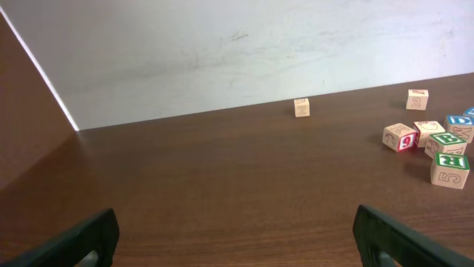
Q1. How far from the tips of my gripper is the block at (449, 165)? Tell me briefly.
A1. Distance from the claw tips to the block at (449, 165) is estimated at 12 inches.

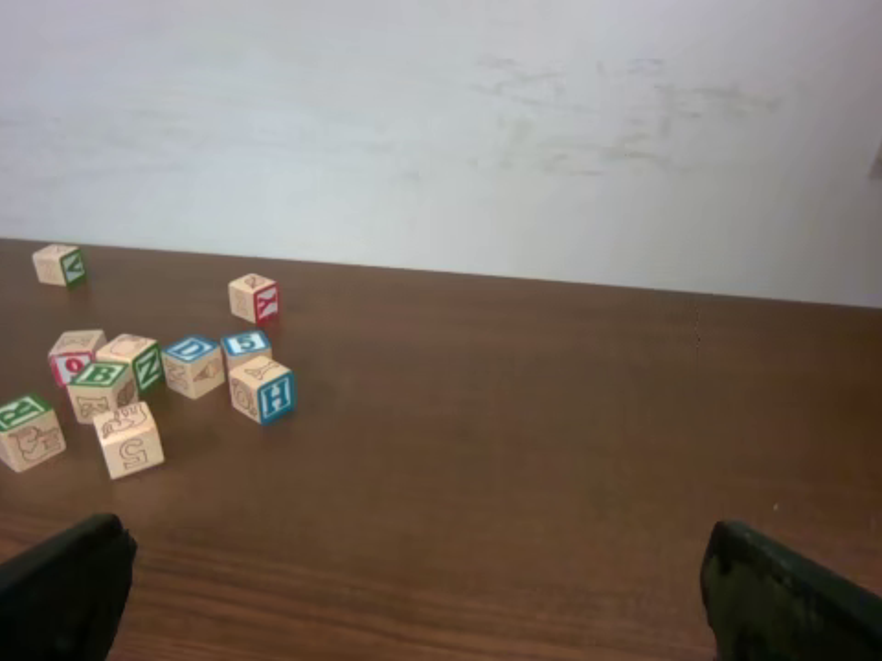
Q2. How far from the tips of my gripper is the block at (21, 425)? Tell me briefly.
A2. Distance from the claw tips to the block at (21, 425) is estimated at 13 inches.

